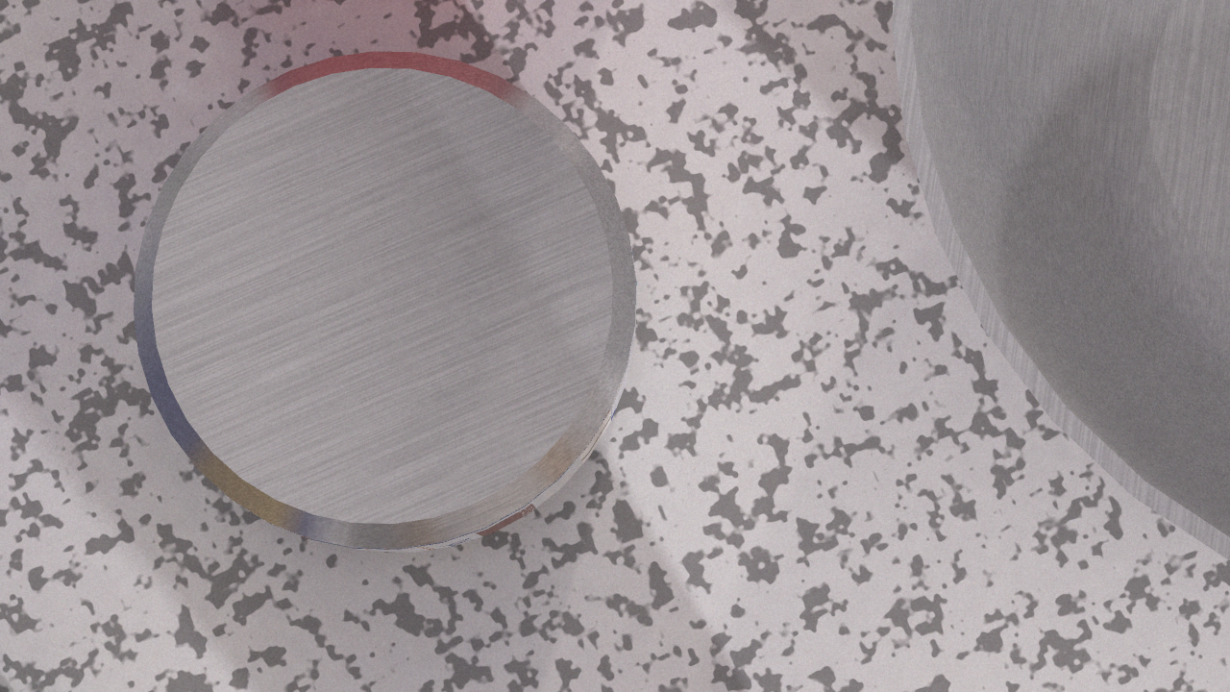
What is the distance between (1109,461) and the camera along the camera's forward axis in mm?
301

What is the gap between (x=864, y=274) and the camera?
0.370 metres

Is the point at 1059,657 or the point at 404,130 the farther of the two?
the point at 1059,657

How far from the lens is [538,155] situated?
33.7cm

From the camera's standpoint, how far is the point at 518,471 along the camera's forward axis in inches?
13.02

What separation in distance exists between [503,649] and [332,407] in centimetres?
6.0

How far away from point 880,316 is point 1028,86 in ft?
0.162

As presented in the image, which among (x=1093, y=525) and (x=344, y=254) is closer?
(x=344, y=254)

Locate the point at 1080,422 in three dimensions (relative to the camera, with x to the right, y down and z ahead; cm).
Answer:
(7.0, 1.1, 30.1)

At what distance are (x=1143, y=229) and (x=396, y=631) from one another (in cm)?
15.4

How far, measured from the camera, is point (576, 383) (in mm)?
333

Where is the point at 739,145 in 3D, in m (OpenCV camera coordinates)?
(0.023, -0.037, 0.373)

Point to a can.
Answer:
(386, 302)

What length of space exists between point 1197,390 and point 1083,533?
0.111 ft

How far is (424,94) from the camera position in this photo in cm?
33.8

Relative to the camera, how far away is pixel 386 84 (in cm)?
33.9

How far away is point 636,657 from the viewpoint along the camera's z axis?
14.24 inches
